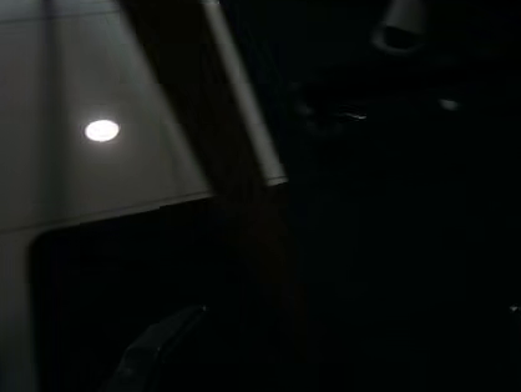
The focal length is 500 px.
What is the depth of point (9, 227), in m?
0.869
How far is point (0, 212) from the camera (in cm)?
88.3
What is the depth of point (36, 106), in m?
1.001
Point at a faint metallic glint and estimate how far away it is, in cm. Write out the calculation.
Pixel: (101, 131)
Endpoints: (85, 131), (119, 131)
Size in the image = 119 - 85 = 34 px
Actual size ≈ 6.5 cm
Distance from the camera = focal length · actual size / size in the image = 500 · 6.5 / 34 = 95.6 cm
